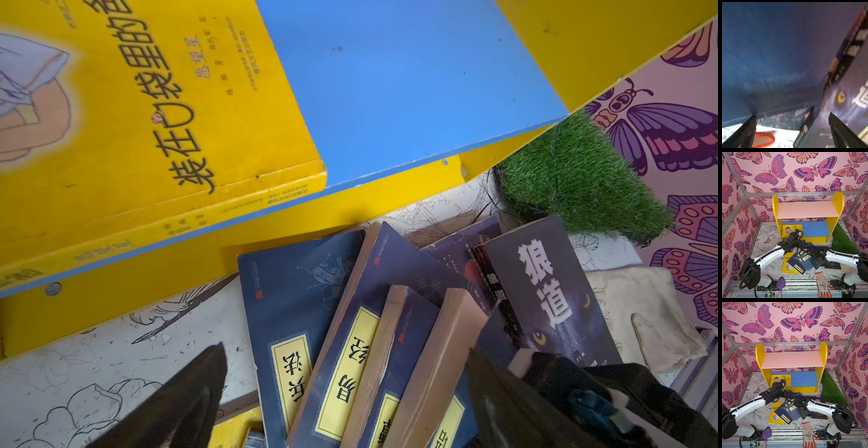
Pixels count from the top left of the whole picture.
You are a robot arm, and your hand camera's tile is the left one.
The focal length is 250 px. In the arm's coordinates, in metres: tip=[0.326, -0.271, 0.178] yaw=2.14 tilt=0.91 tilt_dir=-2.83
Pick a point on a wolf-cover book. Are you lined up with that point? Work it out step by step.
Wolf-cover book: at (545, 286)
Where the gripper would land if lowered straight down: (298, 345)
Gap right in the picture: about 0.291 m
Gap up in the picture: about 0.056 m
Picture right, in the arm's axes = (cos(yaw), sin(yaw)) = (cos(2.14), sin(2.14)) = (-0.539, 0.842)
Picture up, in the arm's axes = (-sin(yaw), cos(yaw)) = (-0.842, -0.539)
Move = gap right * picture right + gap up * picture up = 0.291 * (-0.539, 0.842) + 0.056 * (-0.842, -0.539) = (-0.204, 0.215) m
Goal = tip + move = (0.326, -0.271) + (-0.204, 0.215) = (0.122, -0.056) m
Distance to move = sqrt((-0.204)^2 + 0.215^2) = 0.296 m
Lined up (within 0.02 m)? 0.296 >= 0.02, so no
